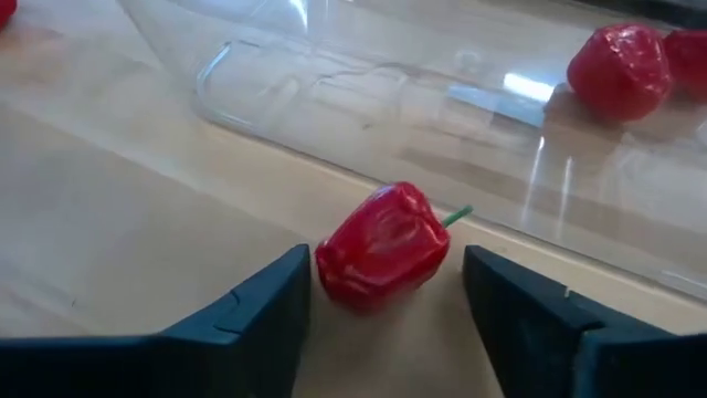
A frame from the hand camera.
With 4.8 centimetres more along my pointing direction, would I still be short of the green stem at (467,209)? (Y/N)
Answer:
N
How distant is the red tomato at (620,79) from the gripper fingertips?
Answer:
4.1 inches from the fingertips.
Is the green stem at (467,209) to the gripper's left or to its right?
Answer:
For the green stem at (467,209), it's right.
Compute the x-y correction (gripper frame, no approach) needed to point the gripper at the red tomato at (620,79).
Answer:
The gripper should go 3.3 inches right and 2.0 inches up.
